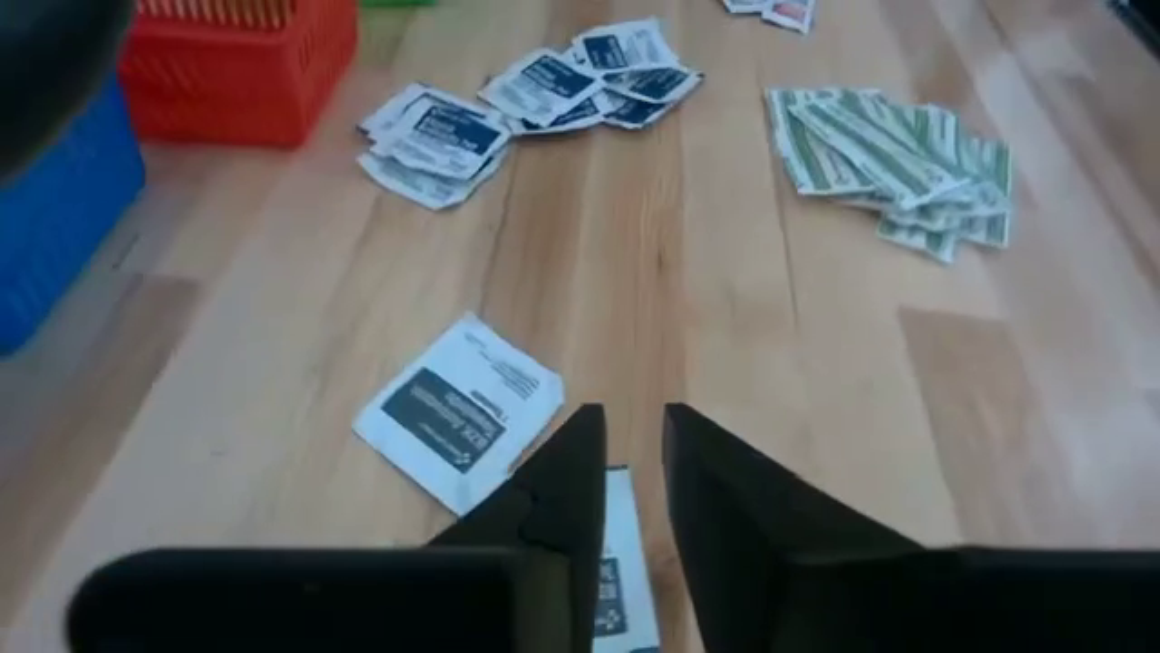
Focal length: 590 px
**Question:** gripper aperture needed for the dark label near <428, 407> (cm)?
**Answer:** About 2.0 centimeters.

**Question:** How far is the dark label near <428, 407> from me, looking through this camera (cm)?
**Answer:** About 19.5 centimeters.

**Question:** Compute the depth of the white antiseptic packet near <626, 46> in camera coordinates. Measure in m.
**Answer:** About 0.326 meters.

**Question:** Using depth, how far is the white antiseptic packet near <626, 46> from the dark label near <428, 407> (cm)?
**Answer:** About 23.8 centimeters.

